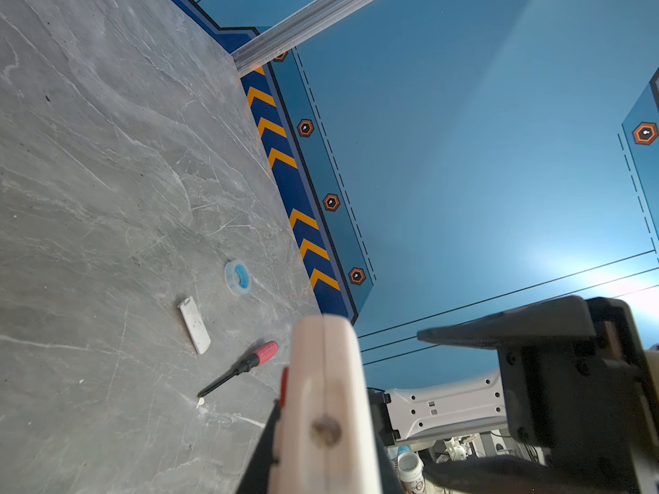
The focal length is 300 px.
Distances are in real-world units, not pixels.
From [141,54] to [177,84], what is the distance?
0.065 meters

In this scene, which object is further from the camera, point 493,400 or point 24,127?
point 493,400

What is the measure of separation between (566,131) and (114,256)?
0.871m

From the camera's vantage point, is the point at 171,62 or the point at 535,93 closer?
the point at 171,62

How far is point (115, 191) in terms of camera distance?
0.300 m

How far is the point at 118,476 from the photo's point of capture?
0.744ft

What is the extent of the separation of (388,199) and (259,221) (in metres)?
0.350

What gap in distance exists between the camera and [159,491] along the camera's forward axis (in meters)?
0.253

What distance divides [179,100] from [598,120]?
2.766 feet

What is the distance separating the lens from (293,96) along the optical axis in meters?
0.801

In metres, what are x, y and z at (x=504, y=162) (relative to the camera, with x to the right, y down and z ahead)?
(0.405, -0.185, 0.721)

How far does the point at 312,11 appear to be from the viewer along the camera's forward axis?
0.734 meters

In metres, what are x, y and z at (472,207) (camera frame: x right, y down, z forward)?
(0.344, -0.089, 0.746)

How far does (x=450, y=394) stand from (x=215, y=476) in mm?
329

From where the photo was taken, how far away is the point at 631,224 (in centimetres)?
68.8

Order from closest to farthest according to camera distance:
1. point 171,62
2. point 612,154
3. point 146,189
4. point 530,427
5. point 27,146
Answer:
1. point 530,427
2. point 27,146
3. point 146,189
4. point 171,62
5. point 612,154

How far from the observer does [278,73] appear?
801 mm

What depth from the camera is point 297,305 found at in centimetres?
64.5

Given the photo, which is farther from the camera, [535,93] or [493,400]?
[535,93]

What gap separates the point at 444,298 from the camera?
30.87 inches

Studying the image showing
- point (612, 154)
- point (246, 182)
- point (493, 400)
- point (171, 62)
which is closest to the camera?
point (493, 400)

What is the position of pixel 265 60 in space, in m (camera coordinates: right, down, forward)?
(-0.171, -0.460, 0.789)

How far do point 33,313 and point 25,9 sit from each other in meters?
0.265
